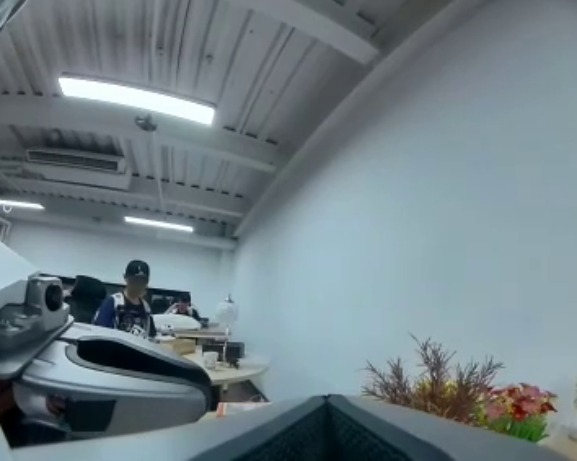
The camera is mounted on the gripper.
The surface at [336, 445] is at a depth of 0.08 m.
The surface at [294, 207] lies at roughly 2.51 m from the camera.
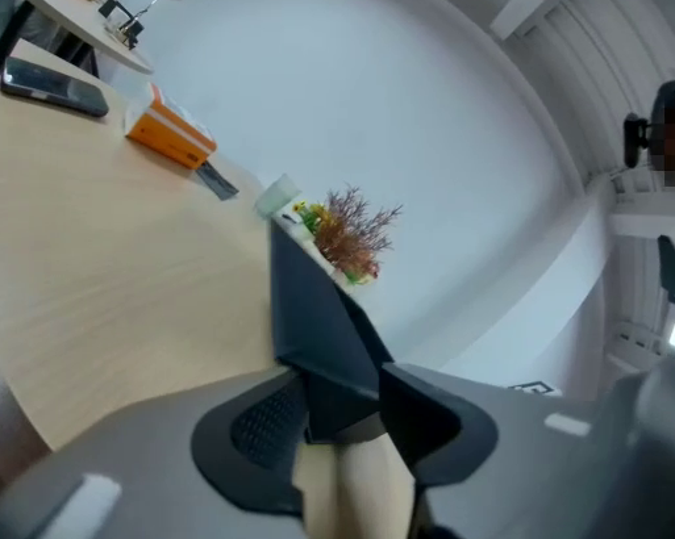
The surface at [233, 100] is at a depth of 0.87 m.
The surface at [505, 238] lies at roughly 1.06 m from the camera.
